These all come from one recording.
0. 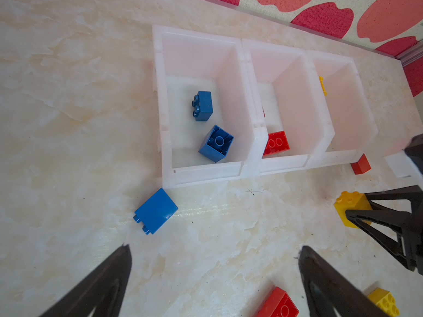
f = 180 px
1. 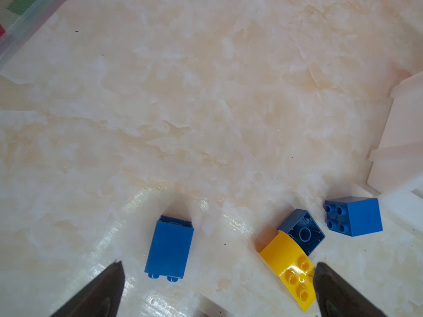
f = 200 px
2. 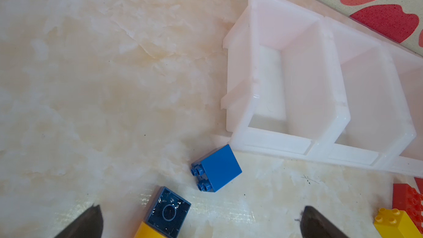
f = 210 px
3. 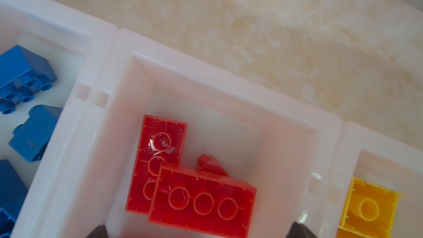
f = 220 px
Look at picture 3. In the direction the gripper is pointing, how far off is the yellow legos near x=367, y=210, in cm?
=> 3.9
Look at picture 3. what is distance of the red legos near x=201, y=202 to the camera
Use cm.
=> 14.3
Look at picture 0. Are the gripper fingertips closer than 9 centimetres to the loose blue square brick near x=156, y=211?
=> no
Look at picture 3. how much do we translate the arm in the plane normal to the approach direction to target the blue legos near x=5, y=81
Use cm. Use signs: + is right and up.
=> (-13.1, +3.5)
